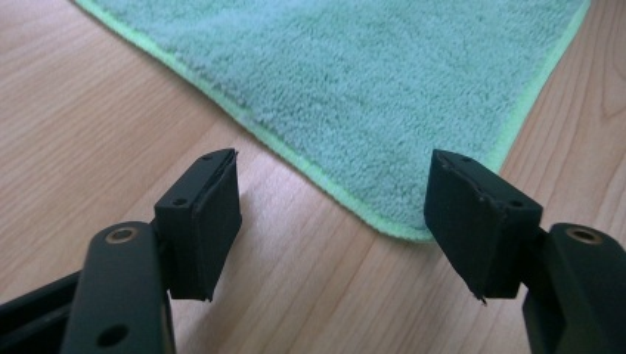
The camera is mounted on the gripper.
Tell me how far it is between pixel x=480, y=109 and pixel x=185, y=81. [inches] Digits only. 5
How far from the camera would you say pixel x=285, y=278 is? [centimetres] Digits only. 11
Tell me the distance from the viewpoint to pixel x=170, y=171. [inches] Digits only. 5
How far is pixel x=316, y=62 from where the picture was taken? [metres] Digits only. 0.14
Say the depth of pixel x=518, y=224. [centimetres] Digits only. 7
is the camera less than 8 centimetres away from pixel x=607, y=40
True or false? false
